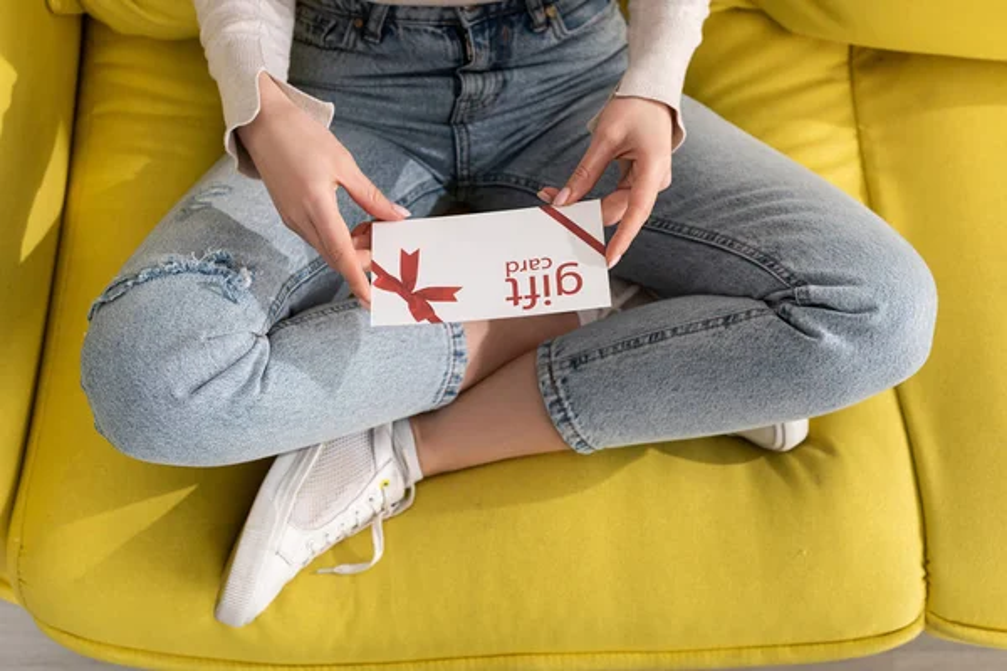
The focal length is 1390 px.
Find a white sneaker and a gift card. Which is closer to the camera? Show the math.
White sneaker: at (314, 515), depth ≈ 125.3 cm
Gift card: at (489, 265), depth ≈ 111.4 cm
Depths: 111.4 < 125.3
Closer to the camera: gift card
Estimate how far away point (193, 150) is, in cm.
140.5
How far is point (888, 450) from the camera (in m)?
1.284
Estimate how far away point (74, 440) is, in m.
1.281
